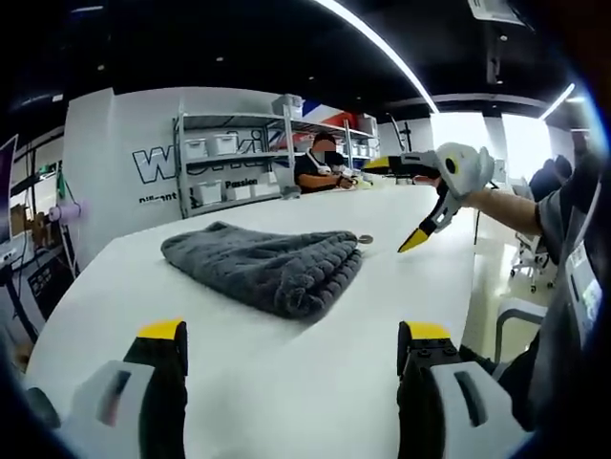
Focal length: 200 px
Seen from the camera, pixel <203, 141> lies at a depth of 2.159 meters.
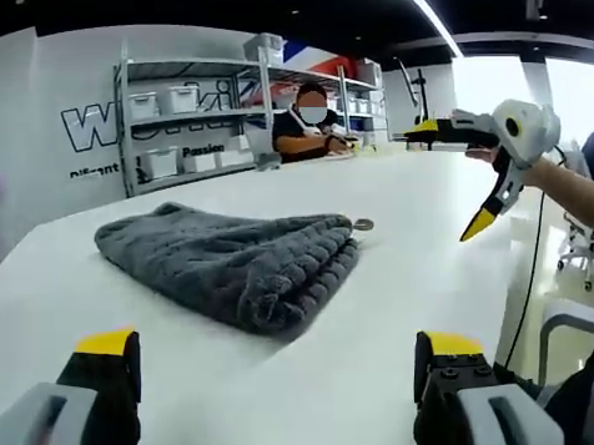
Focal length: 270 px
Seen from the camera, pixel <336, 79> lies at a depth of 3.877 meters.
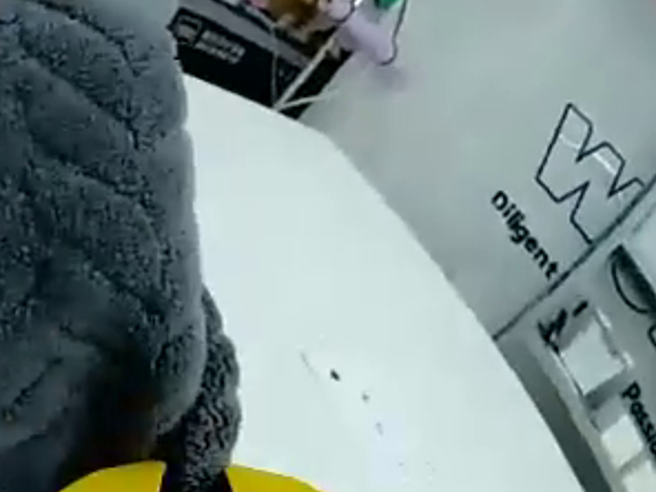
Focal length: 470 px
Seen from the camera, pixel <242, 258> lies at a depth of 0.387 meters.
